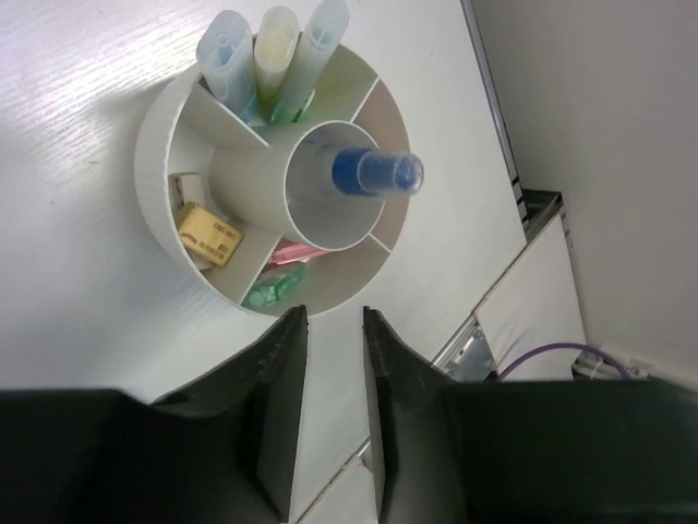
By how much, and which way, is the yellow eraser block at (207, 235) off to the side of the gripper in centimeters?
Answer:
7.1cm to the left
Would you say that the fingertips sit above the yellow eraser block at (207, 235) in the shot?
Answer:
no
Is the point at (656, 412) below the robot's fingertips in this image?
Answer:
yes
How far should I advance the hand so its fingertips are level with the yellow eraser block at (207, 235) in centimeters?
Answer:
7.8cm
